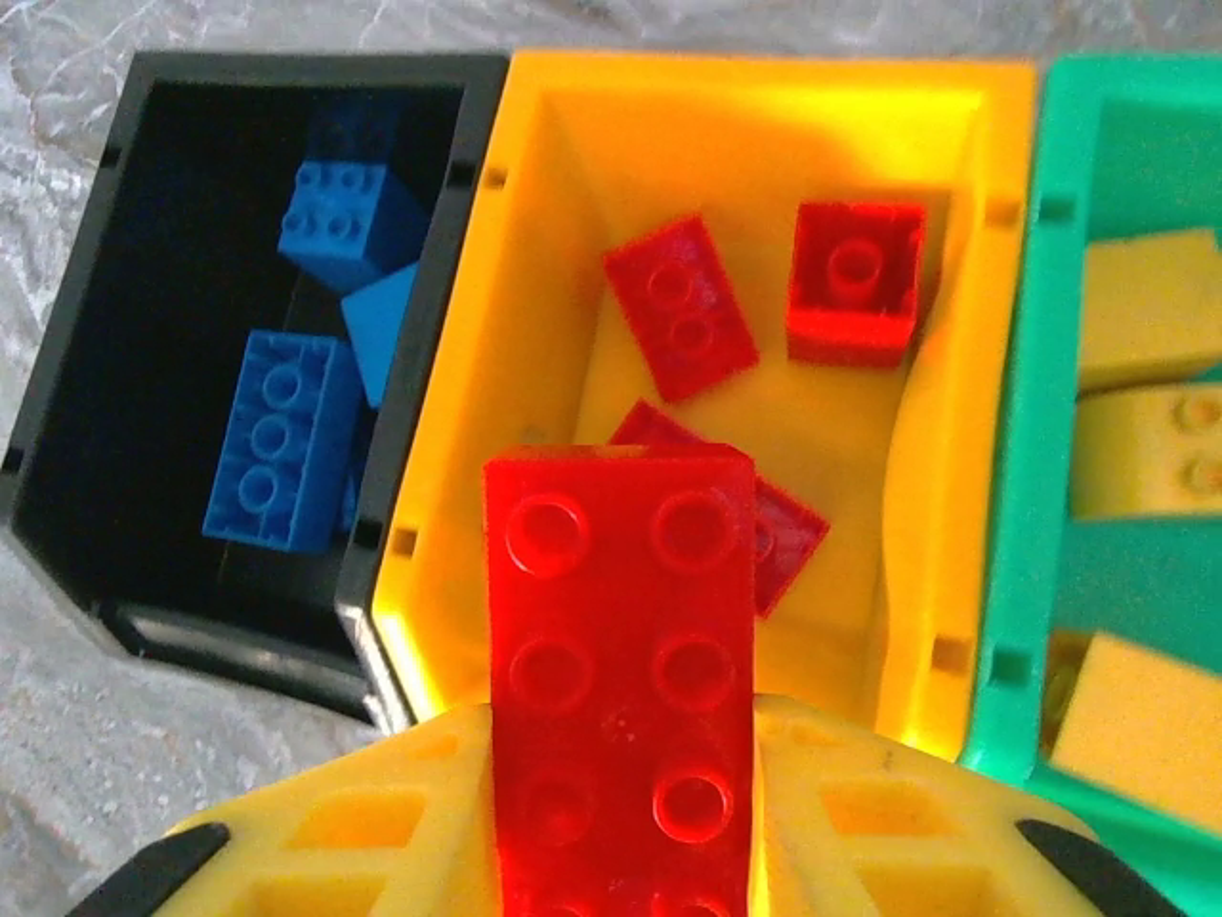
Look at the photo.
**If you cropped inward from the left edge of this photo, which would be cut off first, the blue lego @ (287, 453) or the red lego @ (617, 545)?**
The blue lego

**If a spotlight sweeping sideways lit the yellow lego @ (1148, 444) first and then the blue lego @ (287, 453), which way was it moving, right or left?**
Left

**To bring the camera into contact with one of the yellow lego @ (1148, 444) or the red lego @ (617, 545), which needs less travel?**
The red lego

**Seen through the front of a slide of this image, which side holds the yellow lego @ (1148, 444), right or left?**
Right

